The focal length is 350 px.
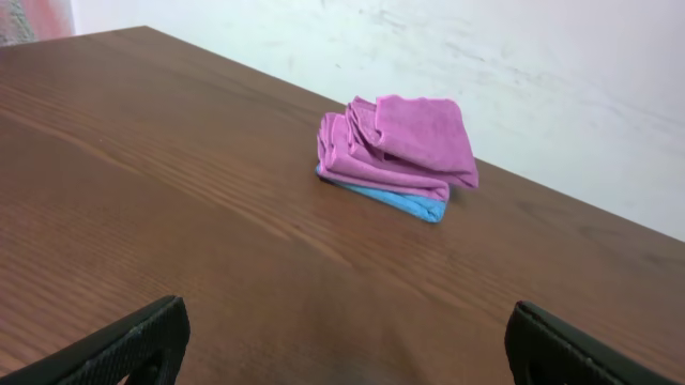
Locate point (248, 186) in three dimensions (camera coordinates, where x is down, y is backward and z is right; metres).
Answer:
(-0.007, -0.367, -0.101)

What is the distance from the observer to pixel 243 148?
0.420m

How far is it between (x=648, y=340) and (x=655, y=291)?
0.114 metres

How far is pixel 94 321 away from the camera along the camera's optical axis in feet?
0.718

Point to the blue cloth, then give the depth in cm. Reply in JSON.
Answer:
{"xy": [407, 201], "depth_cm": 40.4}

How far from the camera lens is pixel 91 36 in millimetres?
543

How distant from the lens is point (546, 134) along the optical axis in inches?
22.54

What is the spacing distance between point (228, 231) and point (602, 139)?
0.585 meters

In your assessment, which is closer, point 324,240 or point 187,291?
point 187,291

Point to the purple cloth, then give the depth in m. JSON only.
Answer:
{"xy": [405, 141], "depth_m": 0.371}

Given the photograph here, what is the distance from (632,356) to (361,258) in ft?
0.922

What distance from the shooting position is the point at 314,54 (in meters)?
0.609

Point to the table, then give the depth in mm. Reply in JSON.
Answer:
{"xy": [161, 193], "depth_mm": 322}

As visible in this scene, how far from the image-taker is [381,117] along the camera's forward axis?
40.4 centimetres

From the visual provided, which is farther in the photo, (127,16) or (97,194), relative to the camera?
(127,16)

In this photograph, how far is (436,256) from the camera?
367mm

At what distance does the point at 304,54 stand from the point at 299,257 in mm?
429

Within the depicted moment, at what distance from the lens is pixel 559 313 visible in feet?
1.154

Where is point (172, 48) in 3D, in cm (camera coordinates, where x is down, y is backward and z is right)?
(-25.0, -59.8, -29.7)
